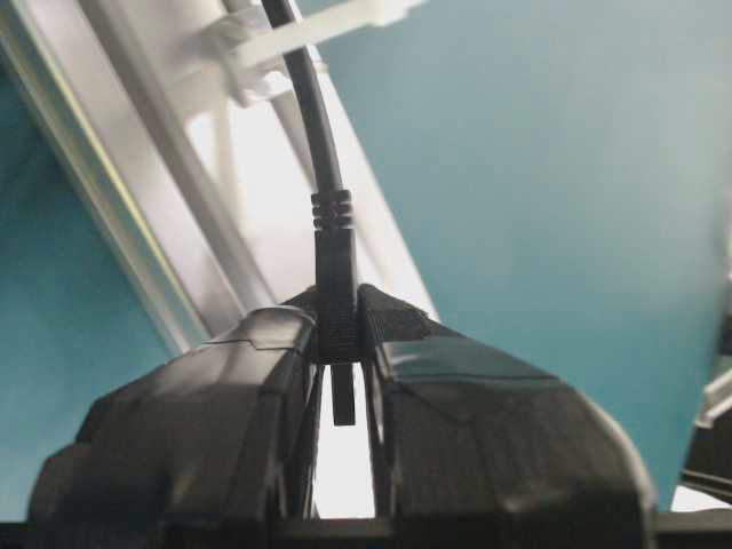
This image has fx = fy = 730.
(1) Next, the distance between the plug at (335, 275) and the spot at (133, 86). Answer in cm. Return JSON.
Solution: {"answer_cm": 5.7}
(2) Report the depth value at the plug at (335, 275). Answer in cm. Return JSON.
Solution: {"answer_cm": 15.5}
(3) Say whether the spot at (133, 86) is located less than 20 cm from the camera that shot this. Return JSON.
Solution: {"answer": true}
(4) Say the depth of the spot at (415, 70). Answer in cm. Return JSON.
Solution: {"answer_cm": 22.9}
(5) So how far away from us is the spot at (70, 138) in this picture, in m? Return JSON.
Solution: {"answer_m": 0.153}
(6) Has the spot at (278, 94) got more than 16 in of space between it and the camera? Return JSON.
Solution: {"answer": false}
